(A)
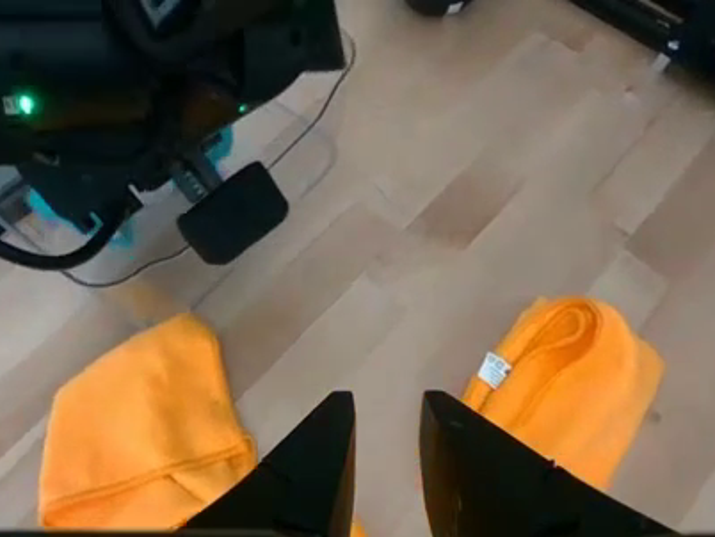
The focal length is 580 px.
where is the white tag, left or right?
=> right
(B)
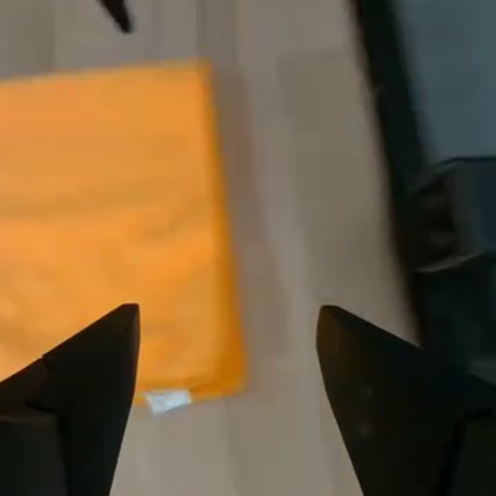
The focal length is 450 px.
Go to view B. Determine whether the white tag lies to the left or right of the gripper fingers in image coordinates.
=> left
